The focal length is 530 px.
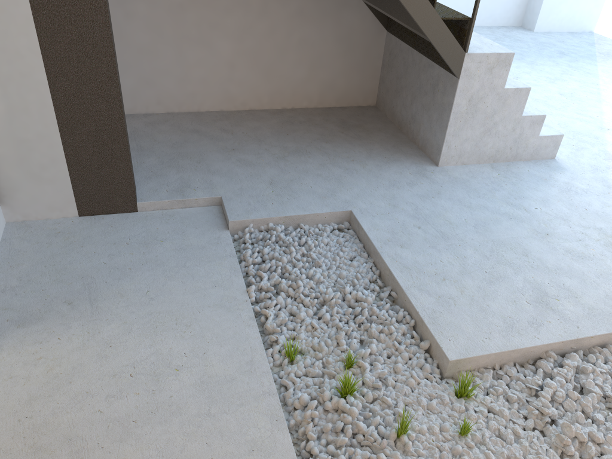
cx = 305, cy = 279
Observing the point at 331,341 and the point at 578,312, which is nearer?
the point at 331,341

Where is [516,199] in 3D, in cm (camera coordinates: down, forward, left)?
(-49, 326, -130)

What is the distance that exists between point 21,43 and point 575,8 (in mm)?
7181

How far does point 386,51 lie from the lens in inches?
161

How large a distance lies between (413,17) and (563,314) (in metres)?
1.77

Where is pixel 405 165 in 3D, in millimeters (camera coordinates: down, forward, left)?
(-766, 3541, -668)

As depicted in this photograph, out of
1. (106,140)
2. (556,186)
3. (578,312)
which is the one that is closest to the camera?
(578,312)

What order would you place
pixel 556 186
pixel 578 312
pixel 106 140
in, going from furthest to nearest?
pixel 556 186 > pixel 106 140 > pixel 578 312

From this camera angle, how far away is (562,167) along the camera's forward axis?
12.1 ft

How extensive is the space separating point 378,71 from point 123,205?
2.41 m

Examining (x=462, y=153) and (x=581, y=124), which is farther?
(x=581, y=124)

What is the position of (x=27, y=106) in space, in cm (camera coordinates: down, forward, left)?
(-81, 248, 131)

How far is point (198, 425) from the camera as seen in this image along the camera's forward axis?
1.88 meters

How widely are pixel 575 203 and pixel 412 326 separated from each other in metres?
1.64

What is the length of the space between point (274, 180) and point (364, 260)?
0.85 metres

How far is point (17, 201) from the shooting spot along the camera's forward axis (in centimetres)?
274

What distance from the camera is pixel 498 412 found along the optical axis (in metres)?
2.04

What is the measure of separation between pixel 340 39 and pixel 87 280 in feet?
8.87

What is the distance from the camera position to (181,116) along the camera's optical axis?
3.95 meters

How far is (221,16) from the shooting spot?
3678mm

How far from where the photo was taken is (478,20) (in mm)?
7038

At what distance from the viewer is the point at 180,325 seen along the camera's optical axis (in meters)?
2.28
